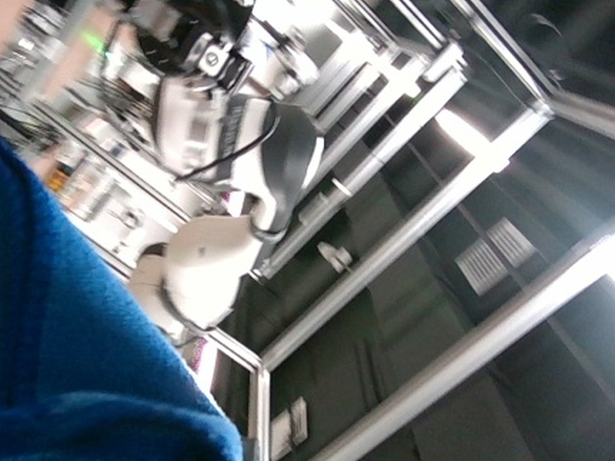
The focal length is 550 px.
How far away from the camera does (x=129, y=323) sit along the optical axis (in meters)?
0.145

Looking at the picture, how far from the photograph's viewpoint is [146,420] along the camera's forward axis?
0.126 metres

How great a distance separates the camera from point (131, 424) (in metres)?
0.125

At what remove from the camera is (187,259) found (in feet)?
1.842

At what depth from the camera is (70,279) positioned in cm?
14.2

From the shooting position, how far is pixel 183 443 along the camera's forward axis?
128 millimetres

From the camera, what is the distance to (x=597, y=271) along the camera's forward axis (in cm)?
97.8

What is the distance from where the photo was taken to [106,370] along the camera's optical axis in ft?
0.443

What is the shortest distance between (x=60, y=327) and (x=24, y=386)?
0.017m

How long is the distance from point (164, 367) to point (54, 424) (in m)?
0.032

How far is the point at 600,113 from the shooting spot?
3.943 ft

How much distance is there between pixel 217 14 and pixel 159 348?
0.954ft

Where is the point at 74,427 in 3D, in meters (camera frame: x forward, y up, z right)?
(0.120, -0.045, -0.054)

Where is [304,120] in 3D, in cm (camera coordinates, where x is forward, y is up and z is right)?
(47.1, 9.0, -0.3)

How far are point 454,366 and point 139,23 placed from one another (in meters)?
0.862

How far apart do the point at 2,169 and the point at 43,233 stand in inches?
0.98

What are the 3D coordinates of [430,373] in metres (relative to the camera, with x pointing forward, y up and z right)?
(1.066, -0.276, 0.235)

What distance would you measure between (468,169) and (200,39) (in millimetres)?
1250
